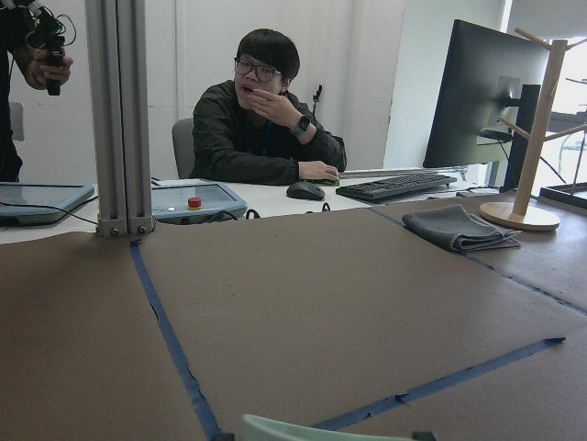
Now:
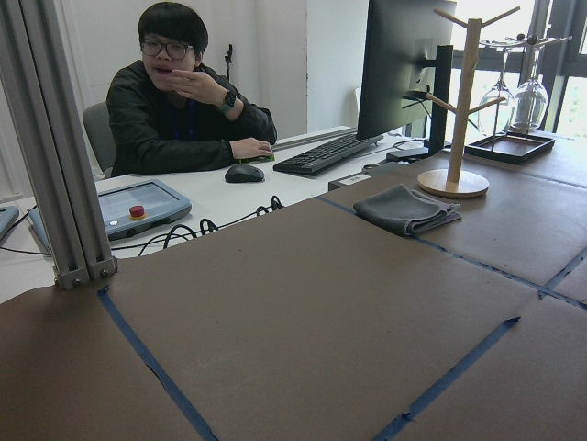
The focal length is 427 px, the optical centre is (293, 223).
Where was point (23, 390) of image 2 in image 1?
[33, 301]
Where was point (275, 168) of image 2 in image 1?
[338, 191]
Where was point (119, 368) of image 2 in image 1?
[124, 302]
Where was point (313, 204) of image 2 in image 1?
[361, 212]
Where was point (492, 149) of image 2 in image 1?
[571, 194]
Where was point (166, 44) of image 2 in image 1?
[256, 66]
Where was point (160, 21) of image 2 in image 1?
[256, 44]
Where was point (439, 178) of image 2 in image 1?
[504, 209]
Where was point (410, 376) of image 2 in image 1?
[417, 365]
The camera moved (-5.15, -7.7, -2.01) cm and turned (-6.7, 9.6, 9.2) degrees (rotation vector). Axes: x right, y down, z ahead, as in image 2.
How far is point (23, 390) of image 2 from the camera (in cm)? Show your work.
In image 1: (33, 301)
Lens distortion: small
Without the rotation = (33, 301) rotated by (6.7, -9.6, -9.2) degrees = (-55, 307)
Parallax in y = 307 − 390 = -83 px
Pixels from centre = 307 − 223 = 84 px
Depth = (focal length × move down − pixels from centre × move ahead) / parallax = (427 × (-7.7) − 84 × (-2.01)) / (-83) = (-3287.9 − (-168.84)) / (-83) = -3119.06 / (-83) = 37.6 cm
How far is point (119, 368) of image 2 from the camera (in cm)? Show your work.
In image 1: (124, 302)
Lens distortion: small
Without the rotation = (124, 302) rotated by (6.7, -9.6, -9.2) degrees = (51, 289)
Parallax in y = 289 − 368 = -79 px
Pixels from centre = 289 − 223 = 66 px
Depth = (focal length × move down − pixels from centre × move ahead) / parallax = (427 × (-7.7) − 66 × (-2.01)) / (-79) = (-3287.9 − (-132.66)) / (-79) = -3155.24 / (-79) = 39.9 cm
